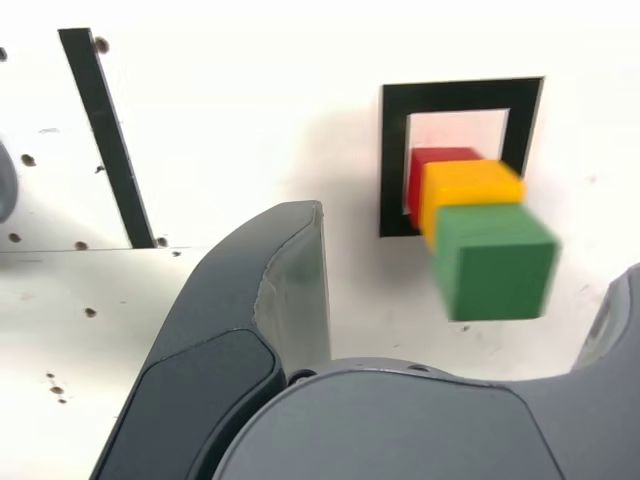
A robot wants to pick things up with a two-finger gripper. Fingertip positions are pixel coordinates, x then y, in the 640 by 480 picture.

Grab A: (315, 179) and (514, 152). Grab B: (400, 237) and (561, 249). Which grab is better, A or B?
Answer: B

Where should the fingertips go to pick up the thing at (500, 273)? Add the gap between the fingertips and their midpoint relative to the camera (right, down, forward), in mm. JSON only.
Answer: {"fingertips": [[389, 255], [574, 236]], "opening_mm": 88, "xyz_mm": [79, 3, 188]}

